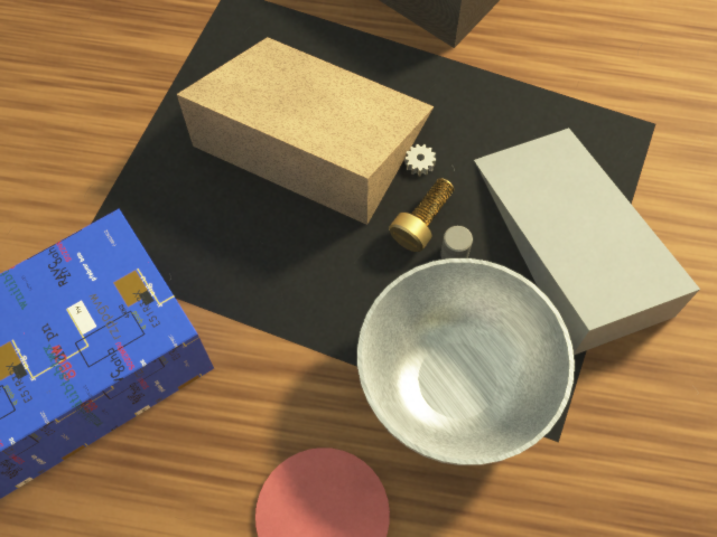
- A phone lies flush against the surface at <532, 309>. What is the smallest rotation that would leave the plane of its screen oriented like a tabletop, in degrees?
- 72°
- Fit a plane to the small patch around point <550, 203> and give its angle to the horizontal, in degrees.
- 17°
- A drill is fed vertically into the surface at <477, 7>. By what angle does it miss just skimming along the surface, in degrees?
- 0°
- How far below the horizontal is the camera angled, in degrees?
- 66°
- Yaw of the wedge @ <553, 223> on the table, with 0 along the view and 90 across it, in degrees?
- 21°
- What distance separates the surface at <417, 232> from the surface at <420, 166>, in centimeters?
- 7 centimetres
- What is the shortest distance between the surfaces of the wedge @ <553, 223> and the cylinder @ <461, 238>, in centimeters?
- 4 centimetres
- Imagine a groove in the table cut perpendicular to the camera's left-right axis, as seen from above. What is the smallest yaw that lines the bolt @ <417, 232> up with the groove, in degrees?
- 35°
